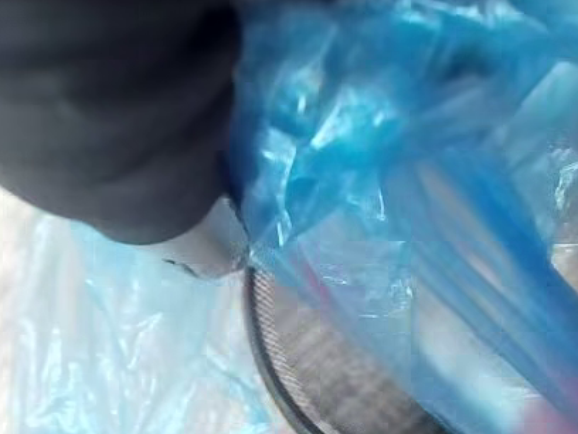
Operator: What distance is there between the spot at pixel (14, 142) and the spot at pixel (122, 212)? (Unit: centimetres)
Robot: About 2.6 centimetres.
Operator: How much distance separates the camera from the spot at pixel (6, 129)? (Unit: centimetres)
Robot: Roughly 8.0 centimetres.
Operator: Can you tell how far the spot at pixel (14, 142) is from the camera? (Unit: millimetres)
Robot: 82 millimetres or so.
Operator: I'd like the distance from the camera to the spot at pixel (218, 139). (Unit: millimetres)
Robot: Looks like 101 millimetres.
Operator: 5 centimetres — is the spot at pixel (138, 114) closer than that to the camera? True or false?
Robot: false
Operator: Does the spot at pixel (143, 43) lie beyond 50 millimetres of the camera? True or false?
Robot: true
